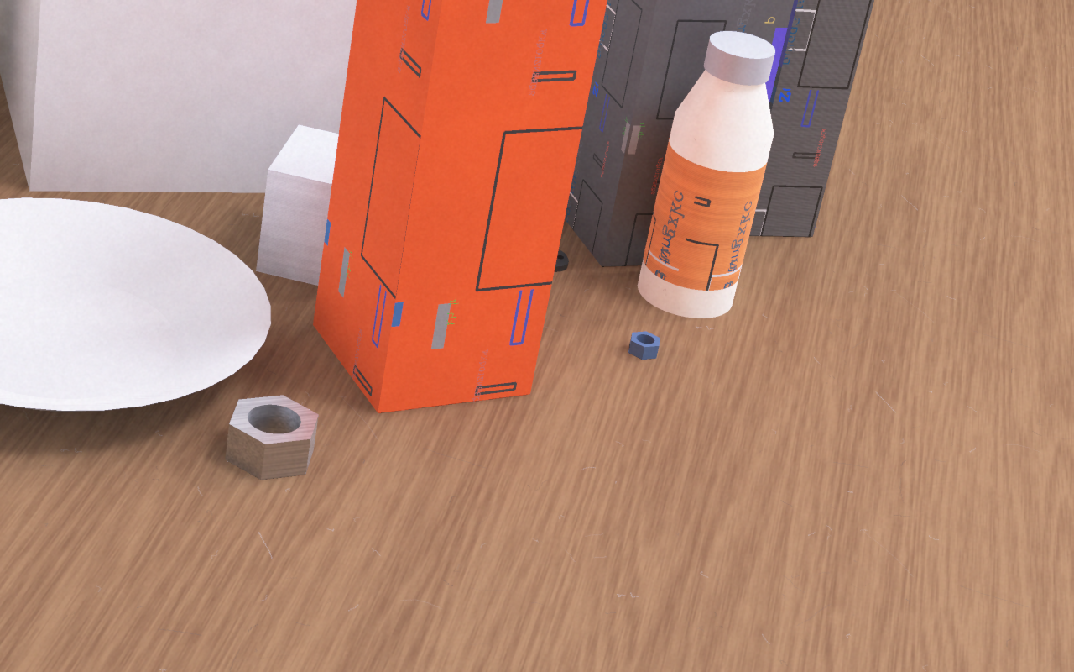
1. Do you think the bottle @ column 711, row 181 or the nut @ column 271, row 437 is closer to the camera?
Between the bottle @ column 711, row 181 and the nut @ column 271, row 437, the one that comes first in depth is the nut.
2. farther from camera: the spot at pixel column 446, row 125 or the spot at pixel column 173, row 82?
Comparing the spot at pixel column 446, row 125 with the spot at pixel column 173, row 82, the object at greater depth is the spot at pixel column 173, row 82.
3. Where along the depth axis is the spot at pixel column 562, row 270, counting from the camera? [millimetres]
The distance from the camera to the spot at pixel column 562, row 270 comes out to 1032 mm.
